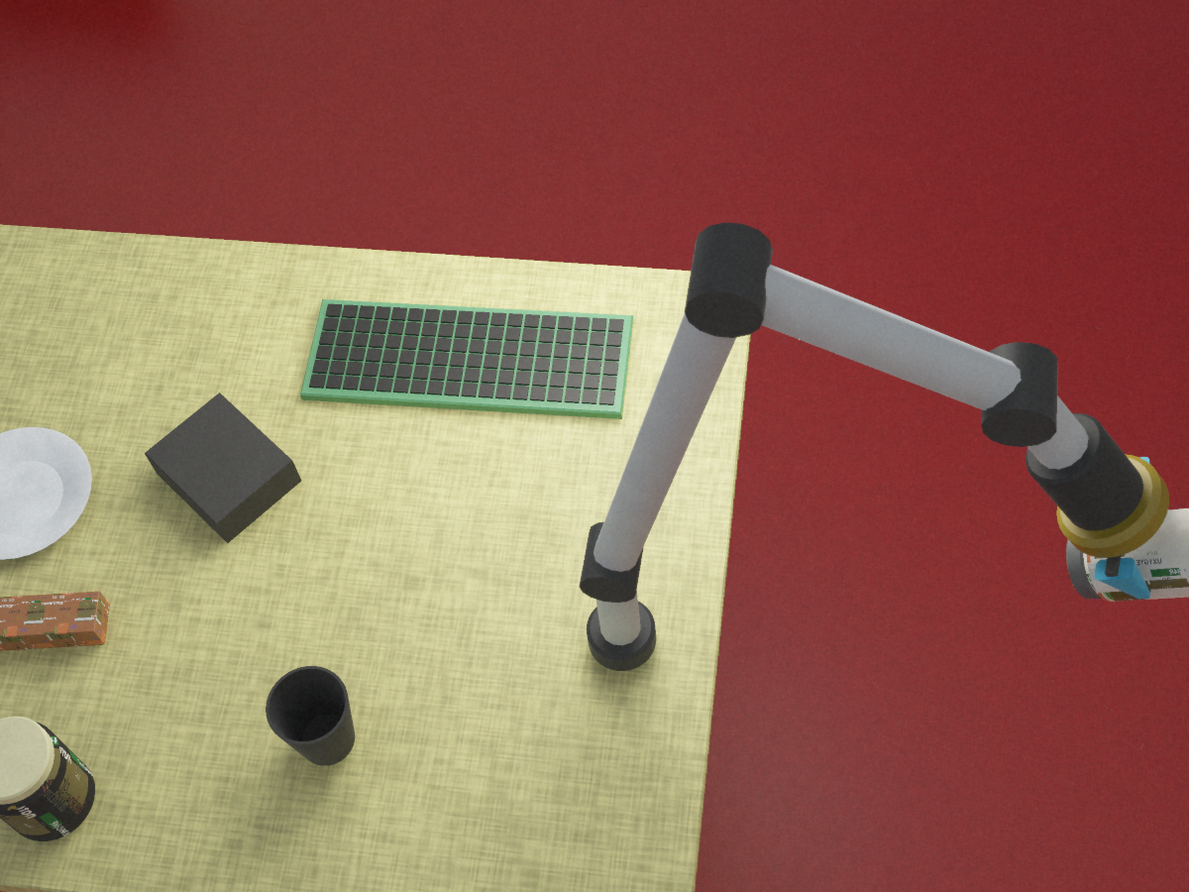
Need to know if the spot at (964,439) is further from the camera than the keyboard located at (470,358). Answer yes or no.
yes
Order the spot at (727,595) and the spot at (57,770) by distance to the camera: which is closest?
the spot at (57,770)
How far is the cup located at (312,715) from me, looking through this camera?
5.3 feet
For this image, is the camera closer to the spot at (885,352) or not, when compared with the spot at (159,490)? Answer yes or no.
yes
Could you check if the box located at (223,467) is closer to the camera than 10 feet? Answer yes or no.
yes
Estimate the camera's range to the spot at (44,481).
5.8 feet
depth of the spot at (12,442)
5.9 feet
